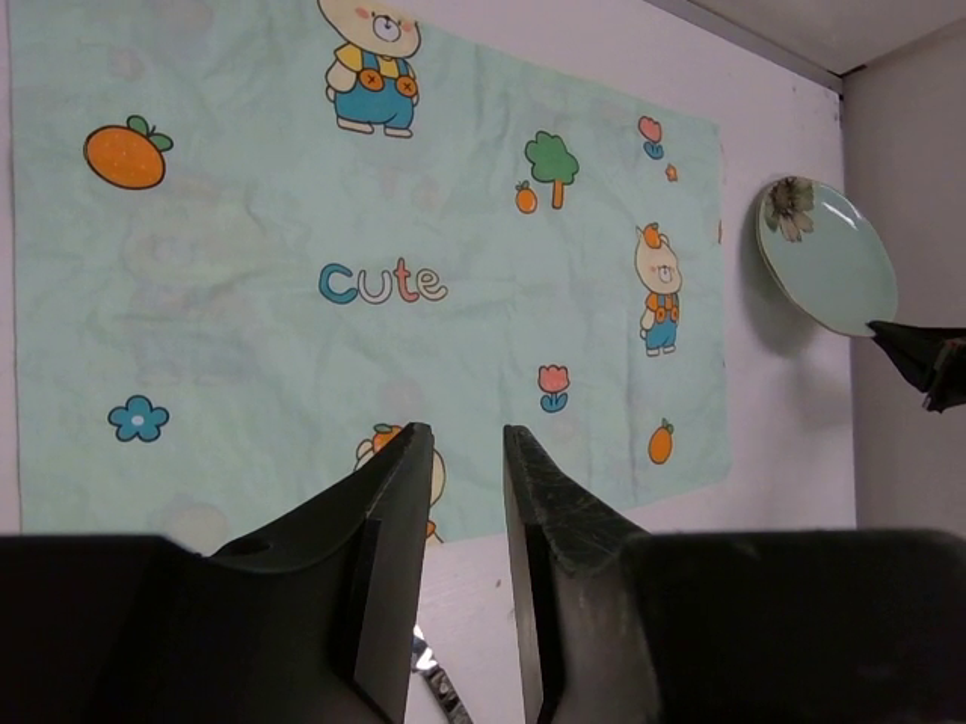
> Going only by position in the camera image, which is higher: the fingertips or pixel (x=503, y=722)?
In the camera image, the fingertips appear higher than pixel (x=503, y=722).
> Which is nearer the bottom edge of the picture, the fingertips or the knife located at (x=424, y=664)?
The knife located at (x=424, y=664) is nearer the bottom of the picture than the fingertips.
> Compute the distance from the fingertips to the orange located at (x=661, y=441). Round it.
About 42 centimetres from the orange located at (x=661, y=441).
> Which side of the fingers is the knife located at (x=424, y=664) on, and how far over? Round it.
4 centimetres to the left, more or less.
